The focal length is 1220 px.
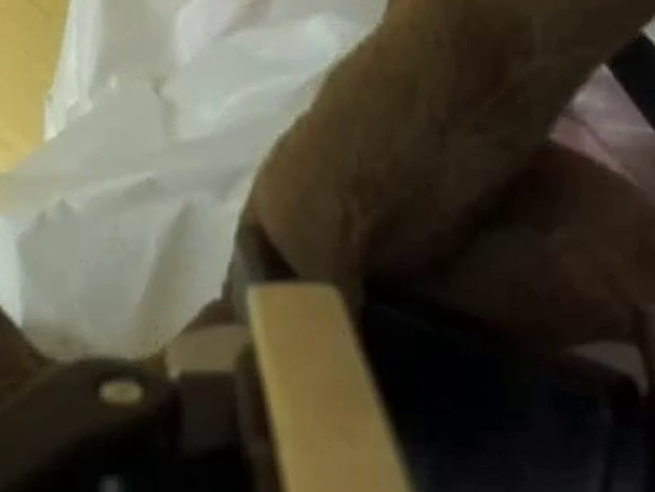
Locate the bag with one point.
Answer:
[164, 180]

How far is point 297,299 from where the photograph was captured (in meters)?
0.130

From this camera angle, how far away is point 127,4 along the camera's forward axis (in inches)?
12.31

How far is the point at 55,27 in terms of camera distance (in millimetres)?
361

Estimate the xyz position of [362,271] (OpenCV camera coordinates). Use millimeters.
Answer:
(4, 3, 145)

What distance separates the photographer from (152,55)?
0.316 m

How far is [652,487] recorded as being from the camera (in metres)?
0.107

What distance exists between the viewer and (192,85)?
310 millimetres

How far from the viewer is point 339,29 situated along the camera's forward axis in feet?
0.983

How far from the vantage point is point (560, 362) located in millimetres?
134

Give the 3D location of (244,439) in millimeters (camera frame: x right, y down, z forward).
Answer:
(-8, 18, 119)
